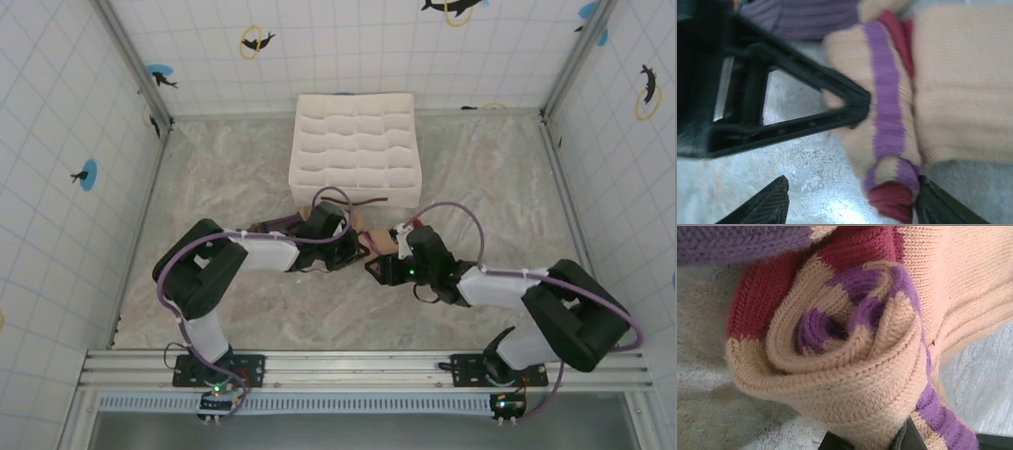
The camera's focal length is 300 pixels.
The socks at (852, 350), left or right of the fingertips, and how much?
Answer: Left: 0.4 cm
